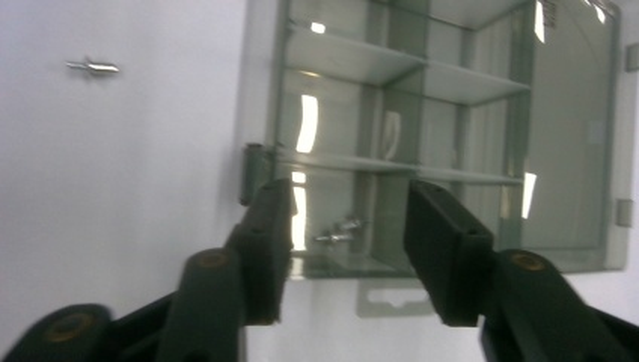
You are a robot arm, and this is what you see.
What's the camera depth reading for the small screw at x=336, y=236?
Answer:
Around 6.7 inches.
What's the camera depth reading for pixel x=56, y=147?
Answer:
Around 5.3 inches.
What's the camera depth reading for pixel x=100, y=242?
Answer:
Around 5.5 inches.
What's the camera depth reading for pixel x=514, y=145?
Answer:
Around 6.6 inches.
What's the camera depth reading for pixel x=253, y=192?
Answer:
Around 5.2 inches.
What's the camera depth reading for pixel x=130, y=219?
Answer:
Around 5.6 inches.
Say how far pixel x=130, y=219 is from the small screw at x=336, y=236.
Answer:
Around 3.8 inches.
